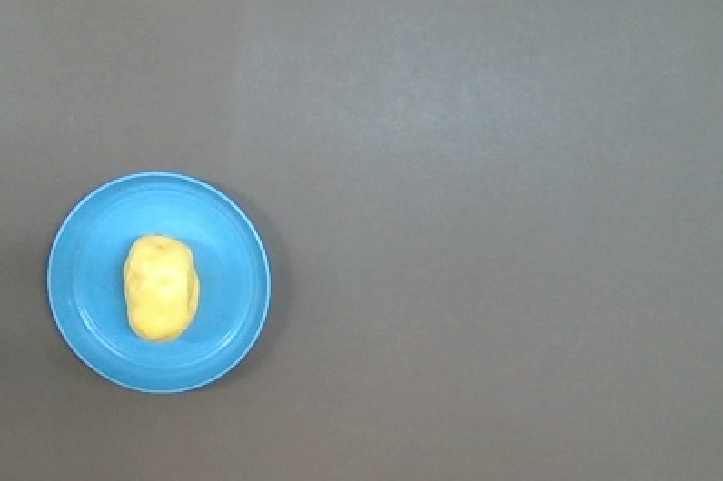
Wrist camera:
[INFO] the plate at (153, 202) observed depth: 25 inches.
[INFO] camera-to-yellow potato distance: 23 inches.
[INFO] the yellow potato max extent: 3 inches.
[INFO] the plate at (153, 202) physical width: 8 inches.
